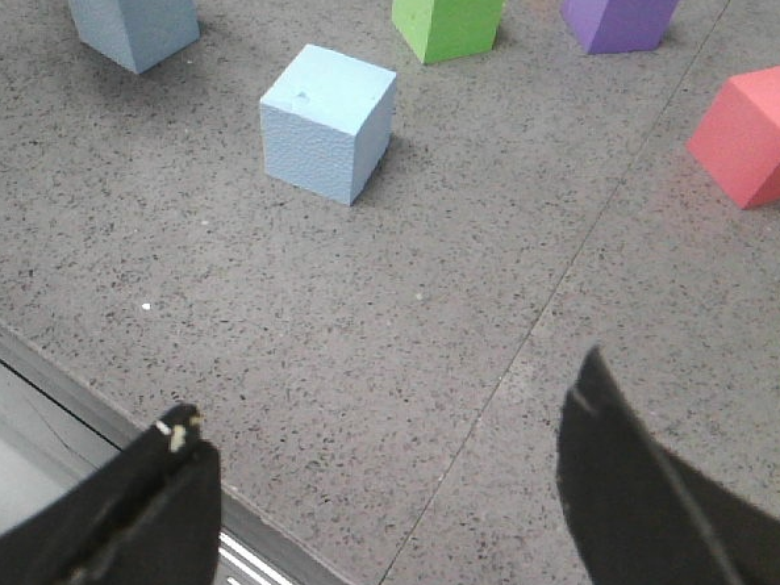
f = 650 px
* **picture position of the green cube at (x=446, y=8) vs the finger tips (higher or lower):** Higher.
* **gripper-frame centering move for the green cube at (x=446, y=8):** Right 47 millimetres, then up 82 millimetres.
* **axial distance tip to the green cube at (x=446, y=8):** 394 millimetres.
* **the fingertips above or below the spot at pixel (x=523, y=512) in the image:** Above.
